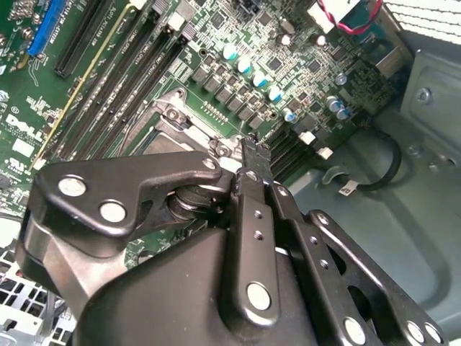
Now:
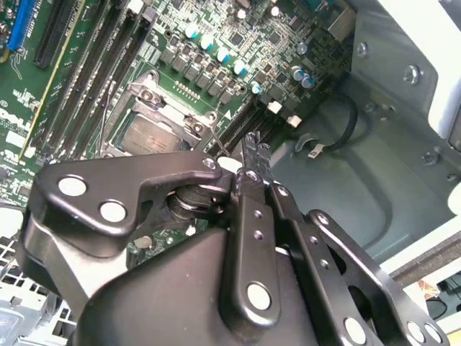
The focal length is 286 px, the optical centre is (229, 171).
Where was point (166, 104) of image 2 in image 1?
[192, 124]
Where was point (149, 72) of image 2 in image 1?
[177, 90]
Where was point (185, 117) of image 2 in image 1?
[210, 139]
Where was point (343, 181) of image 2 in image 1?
[383, 226]
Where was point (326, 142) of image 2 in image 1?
[360, 179]
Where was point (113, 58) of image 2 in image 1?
[142, 72]
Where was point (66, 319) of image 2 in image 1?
[59, 340]
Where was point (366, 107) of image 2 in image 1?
[410, 149]
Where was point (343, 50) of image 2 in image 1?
[382, 84]
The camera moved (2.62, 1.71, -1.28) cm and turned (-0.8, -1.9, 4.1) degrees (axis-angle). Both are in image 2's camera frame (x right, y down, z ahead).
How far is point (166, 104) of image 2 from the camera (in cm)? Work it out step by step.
Same point in image 1: (192, 124)
Lens distortion: small
Without the rotation = (192, 124) rotated by (0.8, 1.9, -4.1) degrees = (198, 123)
Parallax in x = 198 - 166 = 32 px
Pixels from centre = 198 - 229 = -31 px
Depth = (focal length × move right - pixels from centre × move ahead) / parallax = (286 × 2.62 - (-31) × (-1.28)) / 32 = (749.32 - 39.68) / 32 = 709.64 / 32 = 22.2 cm
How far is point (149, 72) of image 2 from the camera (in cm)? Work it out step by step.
Same point in image 1: (177, 90)
Lens distortion: small
Without the rotation = (177, 90) rotated by (0.8, 1.9, -4.1) degrees = (181, 90)
Parallax in x = 181 - 149 = 32 px
Pixels from centre = 181 - 229 = -48 px
Depth = (focal length × move right - pixels from centre × move ahead) / parallax = (286 × 2.62 - (-48) × (-1.28)) / 32 = (749.32 - 61.44) / 32 = 687.88 / 32 = 21.5 cm
